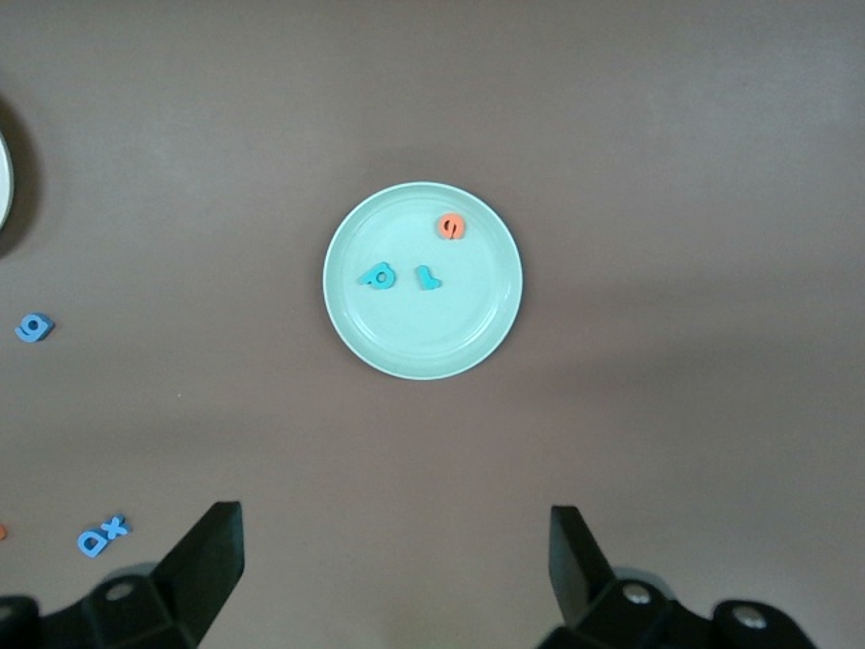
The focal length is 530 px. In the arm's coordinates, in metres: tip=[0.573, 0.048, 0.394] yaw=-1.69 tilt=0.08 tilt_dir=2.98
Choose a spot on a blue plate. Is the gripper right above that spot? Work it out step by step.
Blue plate: pixel (427, 314)
Where the gripper would land: (423, 309)
Error right in the image ≈ 0.005 m
Error up in the image ≈ -0.005 m
Image right, in the arm's axes = (cos(yaw), sin(yaw)) = (cos(-1.69), sin(-1.69)) = (-0.119, -0.993)
Image up, in the arm's axes = (-sin(yaw), cos(yaw)) = (0.993, -0.119)
Move = error right × image right + error up × image up = 0.005 × (-0.119, -0.993) + (-0.005) × (0.993, -0.119) = (-0.006, -0.004) m
Target = tip + move = (0.573, 0.048) + (-0.006, -0.004) = (0.567, 0.044) m
Distance to move = √((-0.006)² + (-0.004)²) = 0.007 m
Lined up (within 0.02 m)? 0.007 < 0.02, so yes
